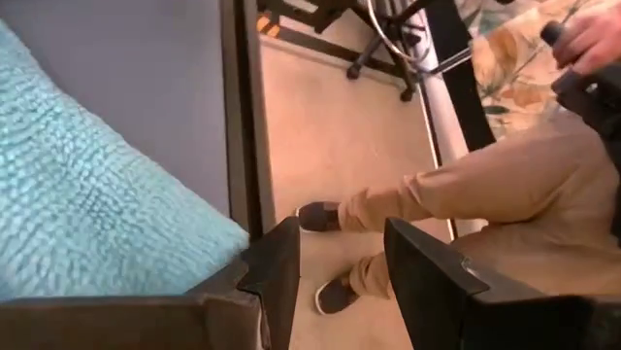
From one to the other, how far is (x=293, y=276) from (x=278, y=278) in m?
0.019

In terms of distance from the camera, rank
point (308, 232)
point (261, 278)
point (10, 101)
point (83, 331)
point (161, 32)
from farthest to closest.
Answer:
1. point (308, 232)
2. point (161, 32)
3. point (10, 101)
4. point (261, 278)
5. point (83, 331)

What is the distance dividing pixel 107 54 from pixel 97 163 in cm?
4.5

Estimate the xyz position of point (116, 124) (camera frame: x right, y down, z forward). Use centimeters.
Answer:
(-6.9, -1.9, 10.9)

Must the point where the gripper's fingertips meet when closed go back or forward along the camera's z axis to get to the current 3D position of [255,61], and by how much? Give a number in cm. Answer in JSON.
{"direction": "forward", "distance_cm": 4.7}

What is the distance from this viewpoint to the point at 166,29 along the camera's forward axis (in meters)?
0.130

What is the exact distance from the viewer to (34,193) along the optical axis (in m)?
0.087

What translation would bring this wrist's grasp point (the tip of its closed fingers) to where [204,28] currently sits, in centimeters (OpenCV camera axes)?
(-6.0, -8.7, 3.2)

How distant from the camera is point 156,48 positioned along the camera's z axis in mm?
126

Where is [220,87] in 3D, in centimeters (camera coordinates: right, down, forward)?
(-4.1, -4.0, 14.0)

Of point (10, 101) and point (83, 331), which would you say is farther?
point (10, 101)

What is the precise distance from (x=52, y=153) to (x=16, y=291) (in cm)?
3.8

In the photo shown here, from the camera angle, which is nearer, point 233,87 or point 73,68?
point 73,68

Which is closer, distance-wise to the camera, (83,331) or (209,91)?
(83,331)

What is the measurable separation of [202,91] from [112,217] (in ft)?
0.210

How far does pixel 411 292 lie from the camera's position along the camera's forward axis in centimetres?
8.3

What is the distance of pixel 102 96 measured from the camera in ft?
0.356

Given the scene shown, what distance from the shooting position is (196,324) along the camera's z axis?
3.6cm

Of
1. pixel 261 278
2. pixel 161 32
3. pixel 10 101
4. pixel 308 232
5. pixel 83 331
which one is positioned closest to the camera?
pixel 83 331

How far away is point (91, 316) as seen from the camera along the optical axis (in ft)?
0.116

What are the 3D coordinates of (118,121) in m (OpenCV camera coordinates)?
(-0.069, -0.020, 0.110)

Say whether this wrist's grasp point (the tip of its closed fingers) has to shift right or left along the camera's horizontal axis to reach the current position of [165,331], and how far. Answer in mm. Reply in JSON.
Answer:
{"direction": "left", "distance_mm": 27}

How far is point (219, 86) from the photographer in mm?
140

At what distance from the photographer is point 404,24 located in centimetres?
158.3

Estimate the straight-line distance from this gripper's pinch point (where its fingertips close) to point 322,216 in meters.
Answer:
0.857

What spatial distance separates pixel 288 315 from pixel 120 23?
12.1cm
